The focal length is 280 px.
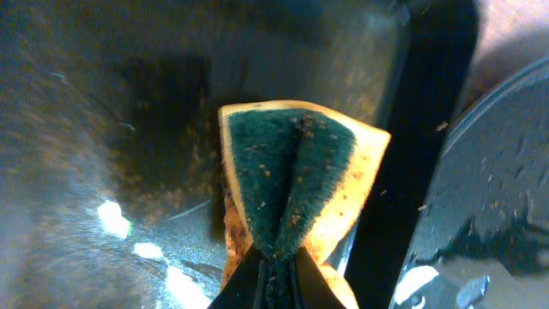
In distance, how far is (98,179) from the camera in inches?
4.40

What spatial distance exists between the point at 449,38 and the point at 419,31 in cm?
1.6

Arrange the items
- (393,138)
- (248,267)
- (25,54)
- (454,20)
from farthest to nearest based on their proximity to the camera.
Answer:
1. (393,138)
2. (454,20)
3. (25,54)
4. (248,267)

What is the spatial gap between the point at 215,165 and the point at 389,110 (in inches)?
3.73

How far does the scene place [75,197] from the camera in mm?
110

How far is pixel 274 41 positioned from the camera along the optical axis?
0.403 feet

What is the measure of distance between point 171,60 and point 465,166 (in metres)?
0.19

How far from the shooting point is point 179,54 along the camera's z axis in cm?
11.1

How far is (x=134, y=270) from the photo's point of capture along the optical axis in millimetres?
126

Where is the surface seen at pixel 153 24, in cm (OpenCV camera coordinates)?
(-4.7, -5.0, 10.5)

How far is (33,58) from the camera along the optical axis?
0.312 feet

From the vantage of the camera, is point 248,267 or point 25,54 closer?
point 248,267

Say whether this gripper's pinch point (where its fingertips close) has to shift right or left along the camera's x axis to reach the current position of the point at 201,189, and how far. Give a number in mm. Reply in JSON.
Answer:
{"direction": "left", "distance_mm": 34}

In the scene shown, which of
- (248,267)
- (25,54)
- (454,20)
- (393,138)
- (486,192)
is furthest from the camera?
(486,192)

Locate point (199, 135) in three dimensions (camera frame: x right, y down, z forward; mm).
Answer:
(-34, -9, 122)

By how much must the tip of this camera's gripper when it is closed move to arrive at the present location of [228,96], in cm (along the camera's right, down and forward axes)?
(-2.0, -5.9, 2.7)

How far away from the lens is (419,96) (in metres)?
0.13

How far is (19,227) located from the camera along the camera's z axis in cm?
10.6

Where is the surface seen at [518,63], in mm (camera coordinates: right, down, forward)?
(165, -62, 188)

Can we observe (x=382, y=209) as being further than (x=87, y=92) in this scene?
Yes

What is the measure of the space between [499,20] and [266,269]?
0.679ft

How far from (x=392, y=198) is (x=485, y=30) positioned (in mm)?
125

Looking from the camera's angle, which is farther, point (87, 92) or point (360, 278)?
point (360, 278)

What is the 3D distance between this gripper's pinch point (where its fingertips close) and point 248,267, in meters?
0.03

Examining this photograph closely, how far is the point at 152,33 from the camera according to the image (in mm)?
106

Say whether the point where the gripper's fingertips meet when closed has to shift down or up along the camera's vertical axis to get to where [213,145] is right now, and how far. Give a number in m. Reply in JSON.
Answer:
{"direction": "up", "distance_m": 0.038}

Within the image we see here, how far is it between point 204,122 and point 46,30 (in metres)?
0.06
